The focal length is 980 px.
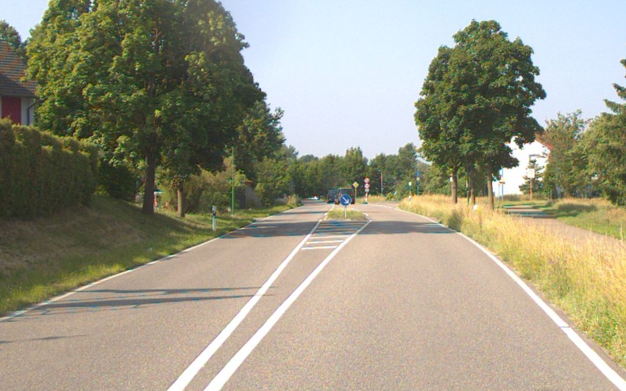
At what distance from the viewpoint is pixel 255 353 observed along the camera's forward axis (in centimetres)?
924

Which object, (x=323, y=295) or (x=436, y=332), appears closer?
(x=436, y=332)

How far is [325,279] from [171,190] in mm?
34938

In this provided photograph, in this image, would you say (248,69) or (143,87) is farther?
(248,69)

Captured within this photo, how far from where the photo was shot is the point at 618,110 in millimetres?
64541

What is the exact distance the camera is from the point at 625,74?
2446 inches

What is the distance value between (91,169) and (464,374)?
85.1 ft

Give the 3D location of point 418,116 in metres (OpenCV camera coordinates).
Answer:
(5.79, -4.11, 53.30)

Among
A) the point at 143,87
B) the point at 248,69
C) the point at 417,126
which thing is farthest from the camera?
the point at 417,126

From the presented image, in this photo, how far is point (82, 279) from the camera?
57.4 ft

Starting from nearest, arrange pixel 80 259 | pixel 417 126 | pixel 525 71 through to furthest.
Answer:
pixel 80 259, pixel 525 71, pixel 417 126

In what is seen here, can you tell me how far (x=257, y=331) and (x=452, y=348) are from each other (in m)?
2.19

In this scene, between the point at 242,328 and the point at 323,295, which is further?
the point at 323,295

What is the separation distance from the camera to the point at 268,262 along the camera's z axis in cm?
2118

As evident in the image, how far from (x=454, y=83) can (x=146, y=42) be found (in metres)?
20.3

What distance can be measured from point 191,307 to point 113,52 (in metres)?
27.4

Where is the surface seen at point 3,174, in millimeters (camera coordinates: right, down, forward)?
(-7046, -458, 23037)

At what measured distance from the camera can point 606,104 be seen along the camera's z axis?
64.9 m

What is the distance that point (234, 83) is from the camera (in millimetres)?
37649

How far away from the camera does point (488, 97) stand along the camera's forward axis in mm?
50716

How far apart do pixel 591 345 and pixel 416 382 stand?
2875mm

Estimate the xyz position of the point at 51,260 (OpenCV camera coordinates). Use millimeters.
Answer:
(-5712, 1355, 22041)

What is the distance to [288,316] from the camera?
12.0 metres
